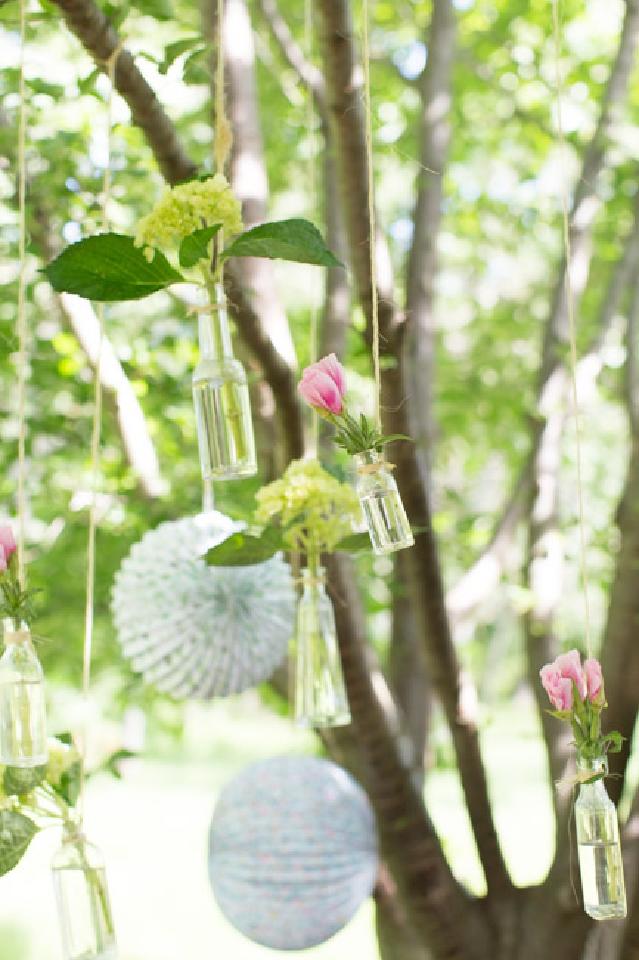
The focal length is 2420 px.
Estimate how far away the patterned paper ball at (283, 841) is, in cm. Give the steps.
Opposite edges: (293, 754), (293, 951)
Physical span: about 20.9 cm
Apparent span = 951 - 754 = 197 px
Distance from the camera = focal length * physical span / apparent span = 2420 * 20.9 / 197 = 256.7 cm
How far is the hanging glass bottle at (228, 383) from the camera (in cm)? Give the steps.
Opposite edges: (209, 284), (230, 479)
Physical span: about 17.4 cm
Apparent span = sqrt((230 - 209)^2 + (479 - 284)^2) = 196 px
Distance from the camera = focal length * physical span / apparent span = 2420 * 17.4 / 196 = 214.8 cm
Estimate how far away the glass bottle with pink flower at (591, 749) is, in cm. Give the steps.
Opposite edges: (570, 651), (621, 919)
Physical span: about 23.1 cm
Apparent span = sqrt((621 - 570)^2 + (919 - 651)^2) = 273 px
Distance from the camera = focal length * physical span / apparent span = 2420 * 23.1 / 273 = 204.8 cm
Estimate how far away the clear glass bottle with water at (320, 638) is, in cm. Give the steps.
Opposite edges: (304, 568), (331, 728)
Physical span: about 15.5 cm
Apparent span = sqrt((331 - 304)^2 + (728 - 568)^2) = 162 px
Distance from the camera = focal length * physical span / apparent span = 2420 * 15.5 / 162 = 231.5 cm
